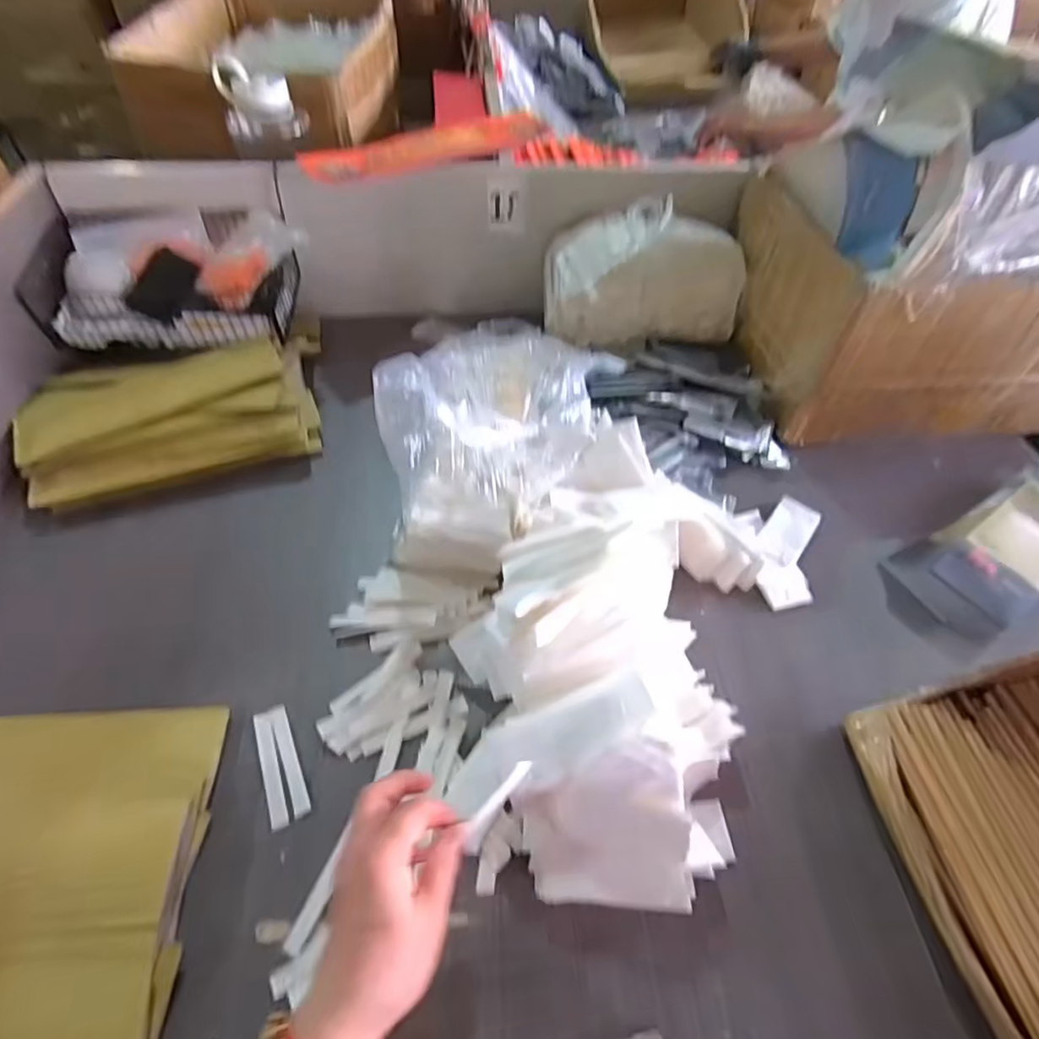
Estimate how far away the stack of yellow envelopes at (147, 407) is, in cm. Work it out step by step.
Edges: (11, 454), (313, 393)
Actual span ~ 35.2 cm
Span in pixels = sqrt((313 - 11)**2 + (454 - 393)**2) = 308 px
Focal length ~ 600 px
Distance = focal length * actual span / span in pixels = 600 * 35.2 / 308 = 68.6 cm
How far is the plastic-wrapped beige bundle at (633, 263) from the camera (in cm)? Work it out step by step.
Edges: (544, 272), (745, 272)
Actual span ~ 26.9 cm
Span in pixels = 745 - 544 = 201 px
Distance = focal length * actual span / span in pixels = 600 * 26.9 / 201 = 80.3 cm
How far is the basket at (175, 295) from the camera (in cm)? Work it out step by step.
Edges: (16, 284), (300, 279)
Actual span ~ 34.5 cm
Span in pixels = sqrt((300 - 16)**2 + (284 - 279)**2) = 284 px
Distance = focal length * actual span / span in pixels = 600 * 34.5 / 284 = 72.9 cm
